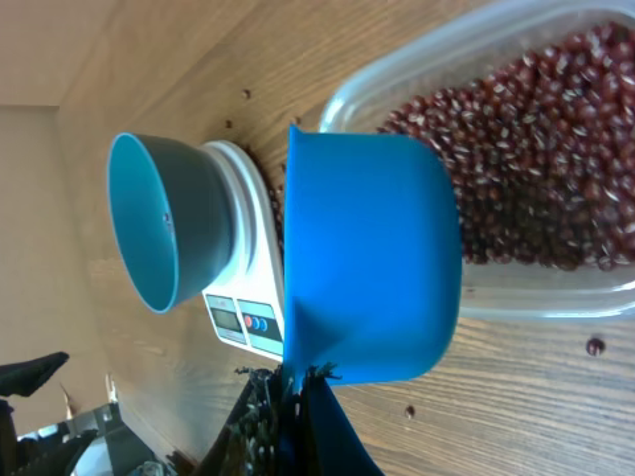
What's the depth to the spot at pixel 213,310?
49.7 centimeters

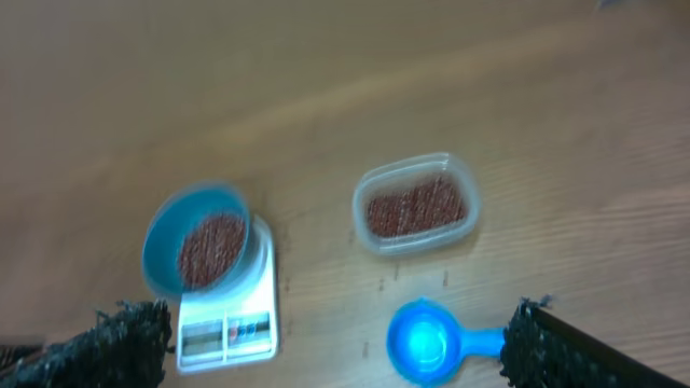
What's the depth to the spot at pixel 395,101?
64.5 centimeters

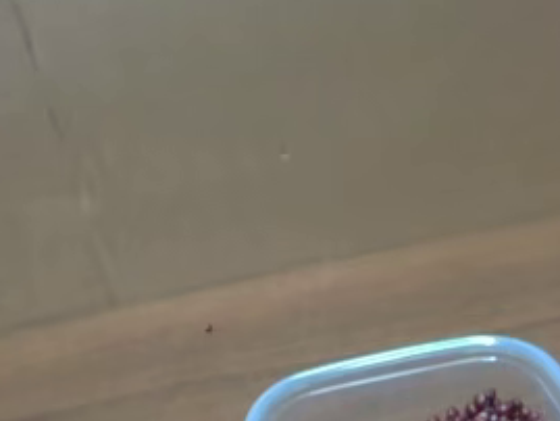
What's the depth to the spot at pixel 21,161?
61.1 centimeters

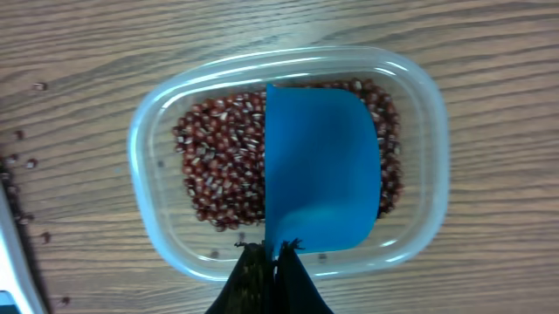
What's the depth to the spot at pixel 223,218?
18.6 centimeters

